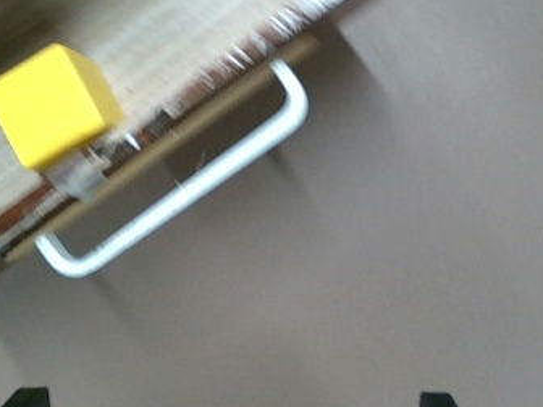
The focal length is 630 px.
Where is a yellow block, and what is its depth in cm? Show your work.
Pixel: (54, 104)
Edge pixels: (4, 132), (101, 73)
Span in the image = sqrt((101 - 4)^2 + (132 - 73)^2) = 114 px
Real span: about 5.9 cm
Depth = focal length * real span / span in the image = 630 * 5.9 / 114 = 32.6 cm
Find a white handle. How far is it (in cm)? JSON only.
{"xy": [275, 130], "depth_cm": 32.5}
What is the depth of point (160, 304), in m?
0.482
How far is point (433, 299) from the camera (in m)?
0.467
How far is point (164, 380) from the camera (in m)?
0.480
